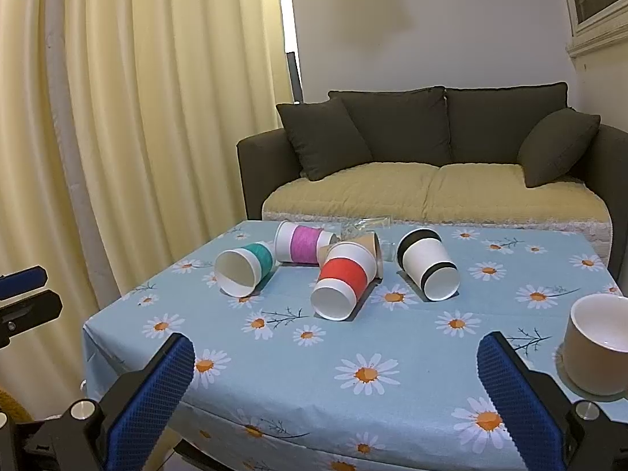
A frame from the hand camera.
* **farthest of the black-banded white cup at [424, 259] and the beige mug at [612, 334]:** black-banded white cup
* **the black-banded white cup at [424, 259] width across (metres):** 0.060
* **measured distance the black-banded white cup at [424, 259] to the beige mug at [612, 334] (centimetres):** 26.1
